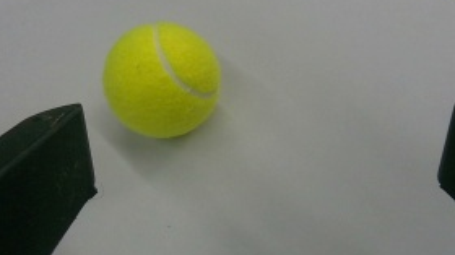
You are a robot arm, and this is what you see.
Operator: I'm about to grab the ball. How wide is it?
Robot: Roughly 2.5 inches.
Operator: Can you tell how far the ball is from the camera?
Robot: Roughly 7.0 inches.
